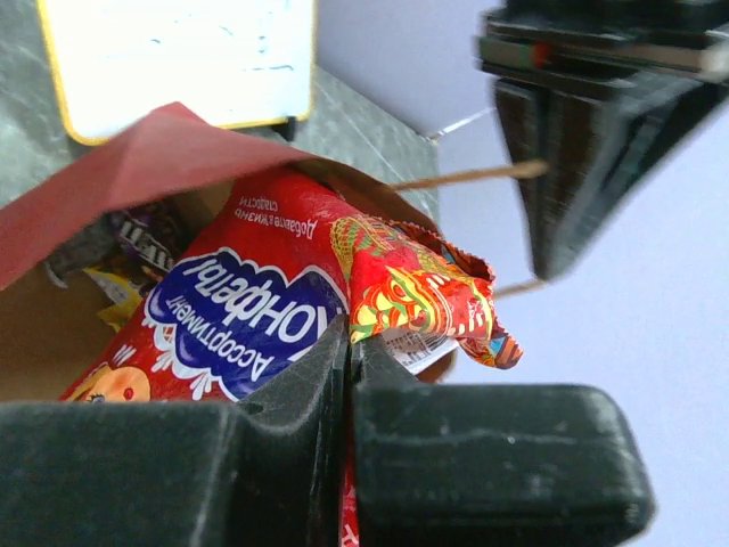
- depth of the spot at (23, 349): 33.4cm.
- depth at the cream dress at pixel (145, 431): Not in the image.
